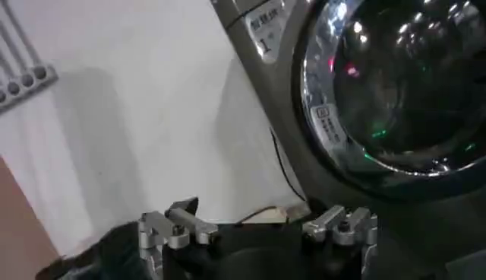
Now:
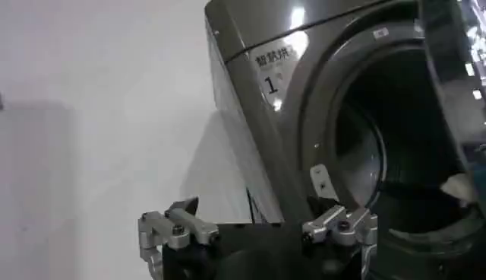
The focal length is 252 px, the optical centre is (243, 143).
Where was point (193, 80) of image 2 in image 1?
[210, 28]
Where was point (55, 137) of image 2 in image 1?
[103, 98]
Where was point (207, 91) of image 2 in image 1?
[225, 38]
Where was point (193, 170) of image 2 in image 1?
[221, 115]
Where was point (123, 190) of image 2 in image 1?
[165, 137]
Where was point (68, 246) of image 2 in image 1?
[133, 183]
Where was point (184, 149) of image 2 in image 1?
[211, 96]
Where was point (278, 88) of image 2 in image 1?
[271, 47]
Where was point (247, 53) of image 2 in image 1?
[242, 19]
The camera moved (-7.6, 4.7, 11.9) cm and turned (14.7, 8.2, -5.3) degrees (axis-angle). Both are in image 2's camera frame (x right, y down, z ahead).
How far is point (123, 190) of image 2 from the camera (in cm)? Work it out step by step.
Same point in image 1: (165, 137)
Lens distortion: small
Corrected for the turn = (165, 137) rotated by (-14.7, -8.2, 5.3) degrees = (119, 195)
Shift in y = 195 - 190 = 5 px, too small to triangulate
Depth: about 124.9 cm
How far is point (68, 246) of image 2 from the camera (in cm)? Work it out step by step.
Same point in image 1: (133, 183)
Lens distortion: small
Corrected for the turn = (133, 183) rotated by (-14.7, -8.2, 5.3) degrees = (69, 246)
Shift in x = 69 - 68 = 1 px, too small to triangulate
Depth: about 119.0 cm
